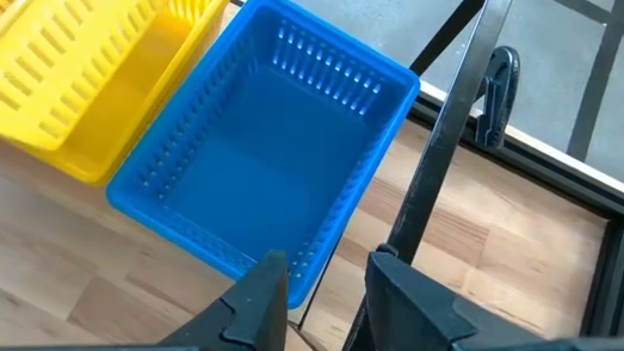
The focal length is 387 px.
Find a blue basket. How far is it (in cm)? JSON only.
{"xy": [260, 161], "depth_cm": 28.5}
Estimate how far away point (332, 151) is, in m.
0.29
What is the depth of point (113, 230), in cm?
30.0
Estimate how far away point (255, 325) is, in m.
0.06
